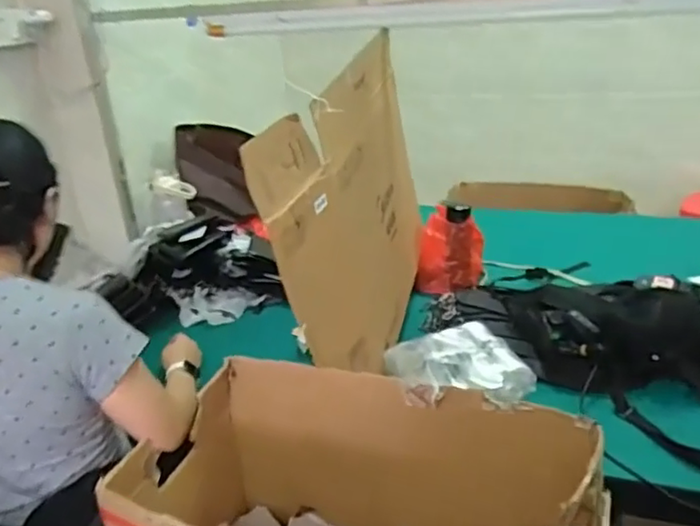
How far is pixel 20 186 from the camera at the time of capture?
95.6 centimetres

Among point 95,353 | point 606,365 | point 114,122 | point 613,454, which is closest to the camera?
point 95,353

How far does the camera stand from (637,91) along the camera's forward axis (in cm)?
258.6

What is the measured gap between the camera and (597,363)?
3.875 ft

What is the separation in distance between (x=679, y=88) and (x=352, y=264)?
6.625 feet

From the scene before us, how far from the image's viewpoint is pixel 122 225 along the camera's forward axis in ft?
5.885

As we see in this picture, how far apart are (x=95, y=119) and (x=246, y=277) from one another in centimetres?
63.0

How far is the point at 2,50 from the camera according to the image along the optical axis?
1.518 metres

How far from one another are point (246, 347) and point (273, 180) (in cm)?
70.9

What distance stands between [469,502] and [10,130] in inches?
38.89

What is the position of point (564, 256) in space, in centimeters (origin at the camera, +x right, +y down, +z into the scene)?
(83.1, -2.3, 238.2)

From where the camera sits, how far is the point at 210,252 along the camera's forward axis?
1.603 meters

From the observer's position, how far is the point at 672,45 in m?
2.398

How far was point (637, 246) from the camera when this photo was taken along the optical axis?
7.033 ft

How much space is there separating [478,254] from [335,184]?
0.677 metres

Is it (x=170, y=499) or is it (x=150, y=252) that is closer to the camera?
(x=170, y=499)

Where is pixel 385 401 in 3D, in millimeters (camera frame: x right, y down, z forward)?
(64, 249, 1107)

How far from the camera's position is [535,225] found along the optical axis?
2421 millimetres

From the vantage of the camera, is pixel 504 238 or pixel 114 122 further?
pixel 504 238

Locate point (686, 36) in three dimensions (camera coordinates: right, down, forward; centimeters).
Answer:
(128.9, -86.6, 235.0)

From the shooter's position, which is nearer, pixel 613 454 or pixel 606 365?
pixel 613 454

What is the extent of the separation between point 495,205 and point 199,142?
1.202 meters

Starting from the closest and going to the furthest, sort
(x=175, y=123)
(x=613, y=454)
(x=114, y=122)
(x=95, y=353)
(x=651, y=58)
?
(x=95, y=353) < (x=613, y=454) < (x=114, y=122) < (x=175, y=123) < (x=651, y=58)
